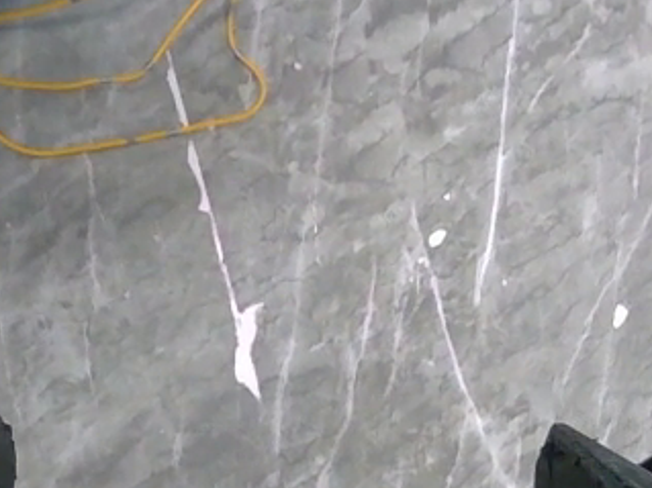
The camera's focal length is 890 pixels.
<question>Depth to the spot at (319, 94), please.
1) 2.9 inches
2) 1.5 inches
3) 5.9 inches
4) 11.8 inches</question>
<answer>4) 11.8 inches</answer>
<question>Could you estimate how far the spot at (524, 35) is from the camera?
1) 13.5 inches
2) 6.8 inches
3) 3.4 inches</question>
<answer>1) 13.5 inches</answer>
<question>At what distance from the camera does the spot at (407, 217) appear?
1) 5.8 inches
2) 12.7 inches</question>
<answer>2) 12.7 inches</answer>
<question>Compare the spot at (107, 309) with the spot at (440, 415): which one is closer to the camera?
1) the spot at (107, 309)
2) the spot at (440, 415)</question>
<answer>1) the spot at (107, 309)</answer>
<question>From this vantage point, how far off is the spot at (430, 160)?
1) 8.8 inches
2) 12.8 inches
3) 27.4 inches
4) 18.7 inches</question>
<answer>2) 12.8 inches</answer>
